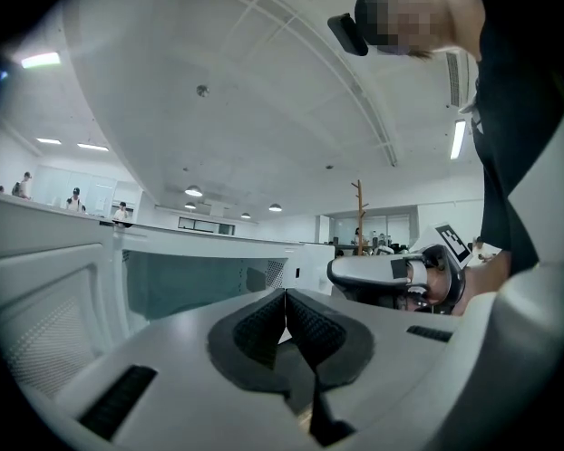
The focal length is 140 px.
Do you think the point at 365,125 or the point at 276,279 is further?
the point at 365,125

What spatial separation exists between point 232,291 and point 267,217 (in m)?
5.888

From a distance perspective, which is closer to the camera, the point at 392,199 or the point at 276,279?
the point at 276,279

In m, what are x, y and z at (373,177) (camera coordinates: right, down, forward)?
(2.852, -1.492, 3.700)

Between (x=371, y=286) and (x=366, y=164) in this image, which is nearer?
(x=371, y=286)

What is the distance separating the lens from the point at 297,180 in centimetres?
527.7

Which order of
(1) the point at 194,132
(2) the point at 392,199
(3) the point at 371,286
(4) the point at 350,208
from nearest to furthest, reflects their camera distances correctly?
(3) the point at 371,286 → (1) the point at 194,132 → (2) the point at 392,199 → (4) the point at 350,208

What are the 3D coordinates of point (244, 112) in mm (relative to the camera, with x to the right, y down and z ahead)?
(-808, -2407, 2379)

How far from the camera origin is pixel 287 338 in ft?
0.913

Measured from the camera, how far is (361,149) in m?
3.132

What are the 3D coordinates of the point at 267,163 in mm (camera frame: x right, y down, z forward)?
(-466, -2049, 4273)

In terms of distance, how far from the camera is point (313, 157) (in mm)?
3794

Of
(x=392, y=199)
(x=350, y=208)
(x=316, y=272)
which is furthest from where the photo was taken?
(x=350, y=208)

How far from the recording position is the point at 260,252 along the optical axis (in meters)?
0.244

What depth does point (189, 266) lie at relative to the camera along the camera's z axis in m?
0.361

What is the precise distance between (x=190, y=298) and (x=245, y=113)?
11.077ft

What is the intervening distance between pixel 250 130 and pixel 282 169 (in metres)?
1.884

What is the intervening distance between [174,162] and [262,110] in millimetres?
3532

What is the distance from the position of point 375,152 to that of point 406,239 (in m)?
3.312

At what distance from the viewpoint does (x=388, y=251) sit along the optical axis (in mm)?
2012

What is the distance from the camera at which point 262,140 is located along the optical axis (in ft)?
10.737

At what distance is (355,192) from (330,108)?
2.701 m

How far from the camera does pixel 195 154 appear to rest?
11.739 ft
